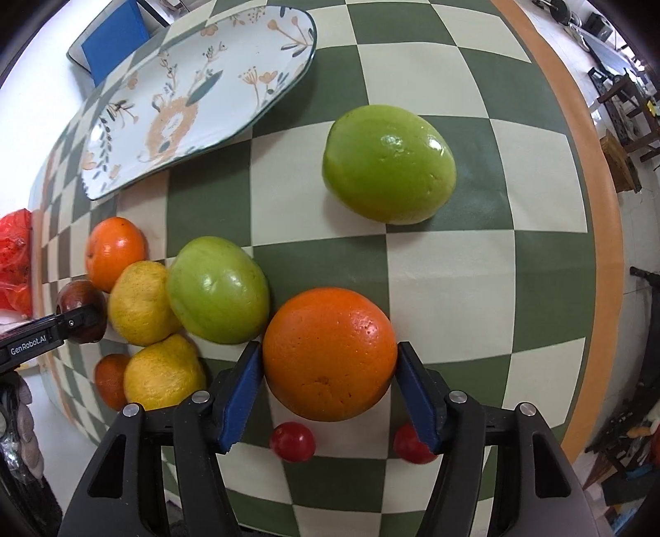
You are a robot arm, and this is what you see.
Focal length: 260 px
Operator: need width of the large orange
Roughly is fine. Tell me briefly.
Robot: The large orange is approximately 2 inches in width.
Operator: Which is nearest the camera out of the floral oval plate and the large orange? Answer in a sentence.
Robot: Measured from the camera, the closer of the floral oval plate and the large orange is the large orange.
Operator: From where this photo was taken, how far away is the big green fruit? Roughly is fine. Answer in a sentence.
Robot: The big green fruit lies at roughly 3 inches from the camera.
